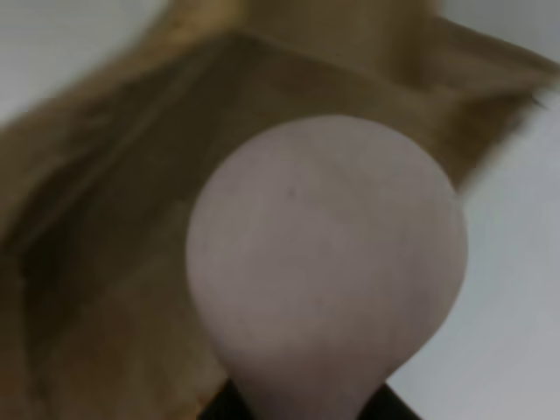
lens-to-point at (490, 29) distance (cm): 35
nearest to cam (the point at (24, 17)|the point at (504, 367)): point at (504, 367)
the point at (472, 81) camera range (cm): 33
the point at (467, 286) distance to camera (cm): 33
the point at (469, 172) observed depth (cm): 34
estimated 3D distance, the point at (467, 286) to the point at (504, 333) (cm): 3
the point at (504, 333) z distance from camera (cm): 32
